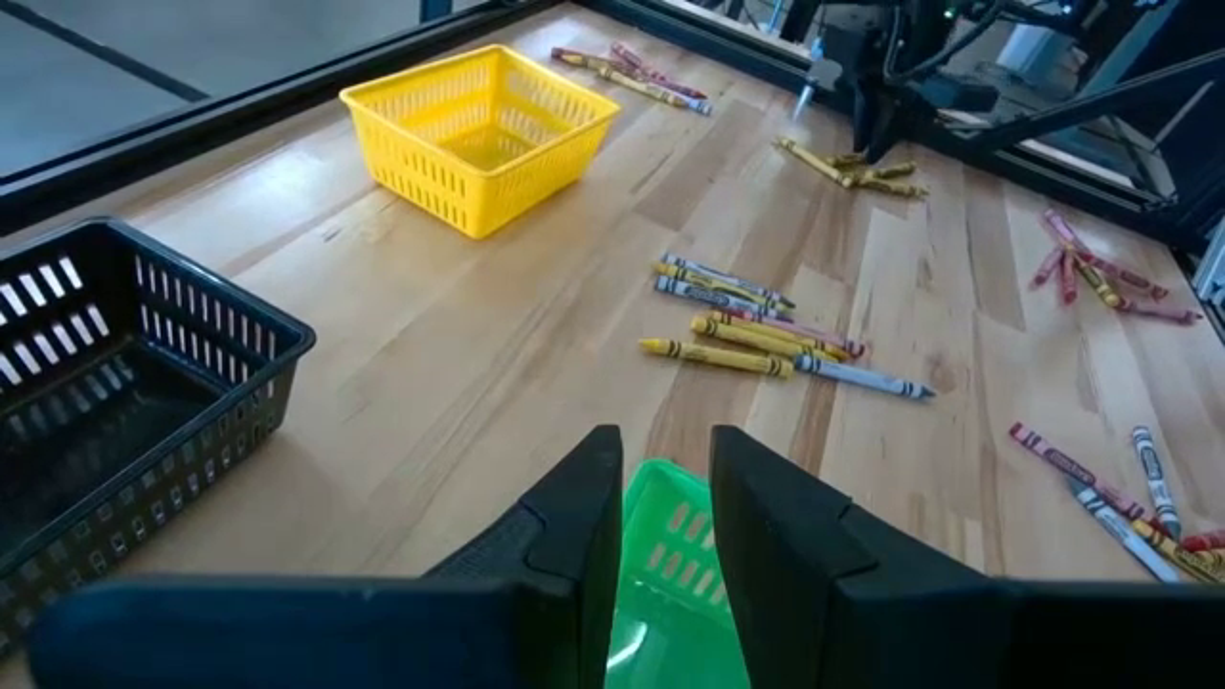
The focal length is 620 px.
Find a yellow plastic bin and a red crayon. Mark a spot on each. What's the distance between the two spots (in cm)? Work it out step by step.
Yellow plastic bin: at (483, 131), depth ~ 46.8 cm
Red crayon: at (1030, 441), depth ~ 37.1 cm
Gap across the image ~ 41.4 cm
Depth gap = 46.8 - 37.1 = 9.7 cm
Total distance = sqrt(gap across the image**2 + depth gap**2) = sqrt(41.4**2 + 9.7**2) = 42.5 cm
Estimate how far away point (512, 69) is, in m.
0.455
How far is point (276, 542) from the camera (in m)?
0.230
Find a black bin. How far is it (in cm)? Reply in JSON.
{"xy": [150, 355], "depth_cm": 26.8}
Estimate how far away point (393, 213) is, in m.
0.383
